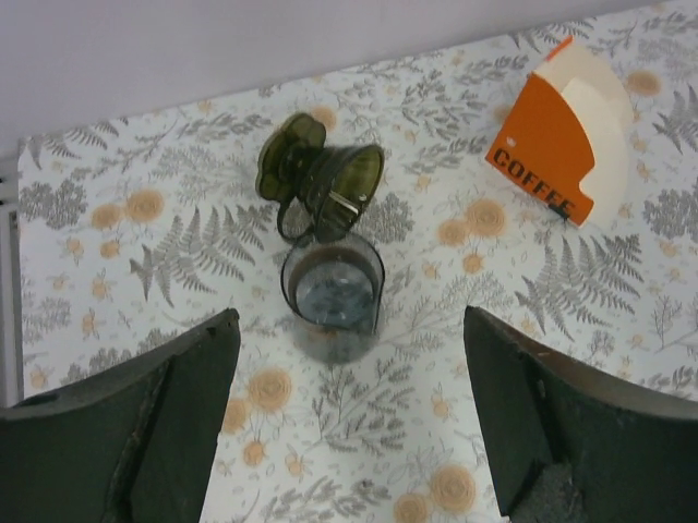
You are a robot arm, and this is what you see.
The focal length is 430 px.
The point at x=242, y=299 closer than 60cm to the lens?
Yep
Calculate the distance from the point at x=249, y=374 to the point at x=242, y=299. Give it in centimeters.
7.3
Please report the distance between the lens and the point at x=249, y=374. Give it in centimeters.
39.5
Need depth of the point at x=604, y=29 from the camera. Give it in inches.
21.9
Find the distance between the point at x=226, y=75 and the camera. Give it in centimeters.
48.6
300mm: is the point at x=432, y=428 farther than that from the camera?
Yep
